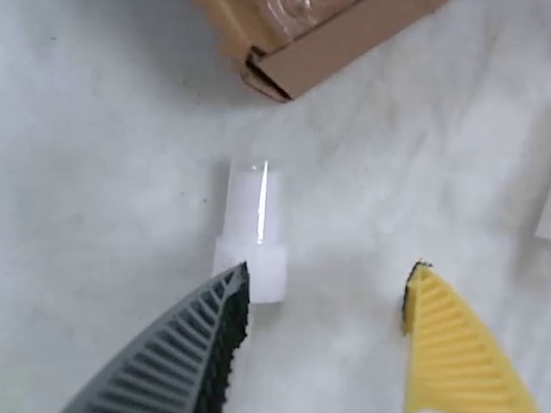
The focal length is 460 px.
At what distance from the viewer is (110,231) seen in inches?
6.93

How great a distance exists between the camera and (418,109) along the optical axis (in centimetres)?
14.6

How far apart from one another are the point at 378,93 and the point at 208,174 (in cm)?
6.5

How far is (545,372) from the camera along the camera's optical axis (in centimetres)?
13.9

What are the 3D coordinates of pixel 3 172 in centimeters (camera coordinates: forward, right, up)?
(18.7, -10.8, 1.4)

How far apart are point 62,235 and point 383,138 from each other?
0.414 ft

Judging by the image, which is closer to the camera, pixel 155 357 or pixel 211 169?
pixel 155 357

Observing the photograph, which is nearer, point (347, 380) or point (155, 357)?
point (155, 357)

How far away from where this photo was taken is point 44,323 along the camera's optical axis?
7.30 inches

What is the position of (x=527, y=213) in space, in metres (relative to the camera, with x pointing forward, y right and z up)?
(0.141, 0.078, -0.002)

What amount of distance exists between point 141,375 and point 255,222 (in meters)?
0.073

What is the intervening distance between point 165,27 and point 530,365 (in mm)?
167

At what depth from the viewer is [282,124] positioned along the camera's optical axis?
15.8 centimetres

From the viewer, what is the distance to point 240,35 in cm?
10.9

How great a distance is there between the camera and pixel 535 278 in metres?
0.140

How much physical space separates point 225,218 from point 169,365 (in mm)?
74

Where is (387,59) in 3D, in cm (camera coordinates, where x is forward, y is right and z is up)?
(14.8, 3.6, 4.7)

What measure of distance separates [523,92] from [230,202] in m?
0.098

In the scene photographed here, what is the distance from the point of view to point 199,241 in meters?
0.169

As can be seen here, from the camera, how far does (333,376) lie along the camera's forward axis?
0.154m
